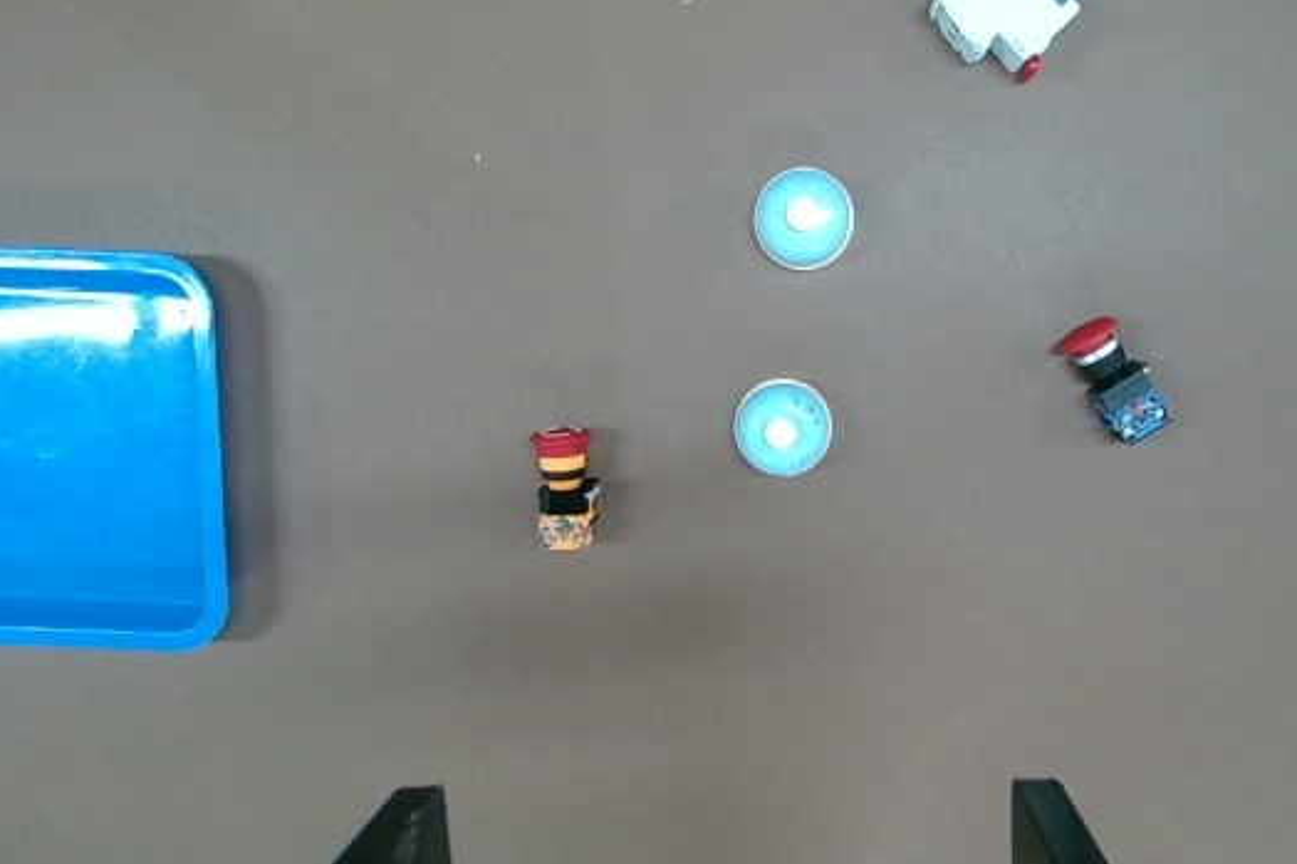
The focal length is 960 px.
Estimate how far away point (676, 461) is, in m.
0.65
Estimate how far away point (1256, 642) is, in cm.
65.2
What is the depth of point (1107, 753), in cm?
66.7
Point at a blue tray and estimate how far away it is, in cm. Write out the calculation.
Position in the image: (107, 397)
Endpoints: (111, 253), (111, 647)
Size in pixels = 647 - 253 = 394 px
Real size ≈ 26.2 cm
Distance = focal length × real size / size in pixels = 960 × 26.2 / 394 = 63.8 cm
